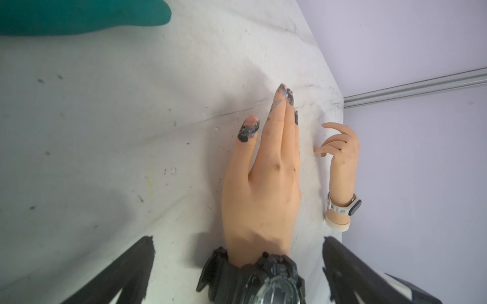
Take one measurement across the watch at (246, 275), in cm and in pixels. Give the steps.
Physical span ≈ 7.8 cm
Edge pixels: (200, 275), (299, 275)
Span in pixels = 299 - 200 = 99 px
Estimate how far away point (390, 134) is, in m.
0.550
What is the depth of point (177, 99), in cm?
13.3
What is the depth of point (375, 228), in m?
0.526
